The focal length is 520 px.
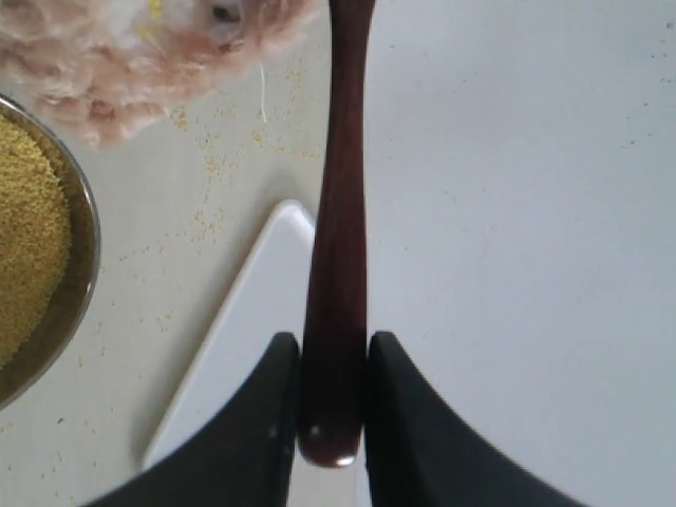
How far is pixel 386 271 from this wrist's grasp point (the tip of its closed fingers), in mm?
467

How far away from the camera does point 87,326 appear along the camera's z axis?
32.0 cm

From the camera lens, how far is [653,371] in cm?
44.8

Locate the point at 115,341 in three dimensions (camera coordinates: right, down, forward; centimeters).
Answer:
(-14.2, 7.1, 33.8)

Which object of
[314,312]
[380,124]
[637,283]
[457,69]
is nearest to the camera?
[314,312]

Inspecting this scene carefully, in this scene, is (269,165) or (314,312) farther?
(269,165)

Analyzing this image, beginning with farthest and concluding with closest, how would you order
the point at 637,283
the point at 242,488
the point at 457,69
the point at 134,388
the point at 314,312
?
1. the point at 457,69
2. the point at 637,283
3. the point at 134,388
4. the point at 314,312
5. the point at 242,488

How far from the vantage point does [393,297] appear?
585mm

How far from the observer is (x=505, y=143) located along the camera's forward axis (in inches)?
18.81

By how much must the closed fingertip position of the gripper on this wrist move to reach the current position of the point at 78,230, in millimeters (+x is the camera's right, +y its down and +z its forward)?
(-122, -32, 130)

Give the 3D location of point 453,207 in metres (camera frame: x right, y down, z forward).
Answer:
(0.118, -0.024, 0.520)

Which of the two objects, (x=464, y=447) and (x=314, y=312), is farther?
(x=314, y=312)

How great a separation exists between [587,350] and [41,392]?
43.4cm

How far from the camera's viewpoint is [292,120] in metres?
0.474

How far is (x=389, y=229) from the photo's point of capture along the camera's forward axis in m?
0.568

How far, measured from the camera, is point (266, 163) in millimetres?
449

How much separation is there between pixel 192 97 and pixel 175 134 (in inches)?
1.16

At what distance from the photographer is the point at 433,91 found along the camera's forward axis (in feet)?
1.661

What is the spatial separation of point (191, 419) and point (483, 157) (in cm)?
34.1

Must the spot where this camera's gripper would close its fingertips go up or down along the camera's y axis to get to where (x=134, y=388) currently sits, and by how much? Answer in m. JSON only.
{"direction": "down", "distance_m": 0.075}

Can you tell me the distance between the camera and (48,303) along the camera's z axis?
0.251m

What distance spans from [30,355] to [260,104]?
0.871 feet

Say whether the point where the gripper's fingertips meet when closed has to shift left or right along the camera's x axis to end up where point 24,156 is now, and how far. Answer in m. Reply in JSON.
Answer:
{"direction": "left", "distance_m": 0.135}

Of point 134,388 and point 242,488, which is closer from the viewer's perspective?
point 242,488

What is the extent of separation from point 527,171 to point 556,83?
0.254 feet

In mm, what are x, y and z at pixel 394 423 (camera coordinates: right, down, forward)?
(9, 30, 81)

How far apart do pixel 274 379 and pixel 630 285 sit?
438mm
